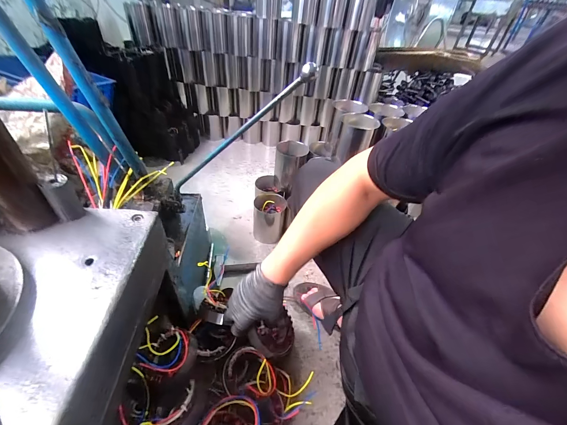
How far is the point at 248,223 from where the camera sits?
3.622ft

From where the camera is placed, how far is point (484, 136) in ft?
0.731

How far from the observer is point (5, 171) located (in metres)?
0.368

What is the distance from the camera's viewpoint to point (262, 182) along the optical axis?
1.113 m

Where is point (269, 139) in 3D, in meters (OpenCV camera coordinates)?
(-0.086, -0.457, 1.647)

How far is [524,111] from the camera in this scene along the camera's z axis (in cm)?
20.3

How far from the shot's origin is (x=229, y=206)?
3.813 feet

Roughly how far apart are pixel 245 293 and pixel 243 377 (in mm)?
296

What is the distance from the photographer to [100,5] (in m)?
1.556

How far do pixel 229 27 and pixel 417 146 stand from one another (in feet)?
4.373

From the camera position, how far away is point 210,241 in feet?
3.271

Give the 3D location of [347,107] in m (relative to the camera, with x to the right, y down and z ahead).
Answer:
(0.224, -0.365, 0.916)

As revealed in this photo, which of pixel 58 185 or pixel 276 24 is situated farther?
pixel 276 24

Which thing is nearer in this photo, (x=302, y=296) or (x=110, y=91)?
(x=302, y=296)

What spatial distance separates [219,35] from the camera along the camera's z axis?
1.228 m

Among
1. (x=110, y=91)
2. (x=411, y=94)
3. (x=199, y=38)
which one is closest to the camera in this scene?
(x=110, y=91)

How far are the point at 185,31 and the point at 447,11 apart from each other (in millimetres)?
1698

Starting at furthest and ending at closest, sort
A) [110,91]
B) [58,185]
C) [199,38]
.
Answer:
[199,38]
[110,91]
[58,185]

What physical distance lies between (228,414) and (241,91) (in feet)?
4.486

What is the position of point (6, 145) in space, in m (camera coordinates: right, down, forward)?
(-0.379, -0.092, 0.361)

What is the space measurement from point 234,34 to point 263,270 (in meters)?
1.353

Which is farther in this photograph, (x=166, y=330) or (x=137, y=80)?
(x=137, y=80)

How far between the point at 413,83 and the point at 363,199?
159.9 cm
